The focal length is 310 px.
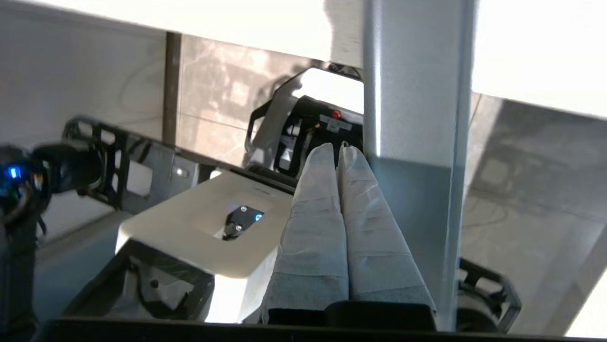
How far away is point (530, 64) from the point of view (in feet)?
1.01

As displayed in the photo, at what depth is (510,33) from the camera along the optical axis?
0.30 meters

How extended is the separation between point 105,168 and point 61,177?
7.1 centimetres

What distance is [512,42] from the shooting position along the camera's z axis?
1.002 ft

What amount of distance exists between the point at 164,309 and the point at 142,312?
2.3cm

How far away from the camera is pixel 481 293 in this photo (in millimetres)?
422

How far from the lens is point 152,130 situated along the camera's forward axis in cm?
116.4

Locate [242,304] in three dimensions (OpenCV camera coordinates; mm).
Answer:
(-53, 113, 264)

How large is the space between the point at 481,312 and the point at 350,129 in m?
0.63

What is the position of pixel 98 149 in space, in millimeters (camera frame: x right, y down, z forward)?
(-344, -40, 506)

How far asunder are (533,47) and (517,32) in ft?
0.07

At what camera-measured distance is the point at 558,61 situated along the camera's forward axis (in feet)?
0.99

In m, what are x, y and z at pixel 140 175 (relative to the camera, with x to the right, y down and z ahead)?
(-0.277, 0.005, 0.513)

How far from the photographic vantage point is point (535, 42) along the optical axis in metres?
0.30

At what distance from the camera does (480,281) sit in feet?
1.41

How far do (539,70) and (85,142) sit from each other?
0.64 meters

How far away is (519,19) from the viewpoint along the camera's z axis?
29.8cm
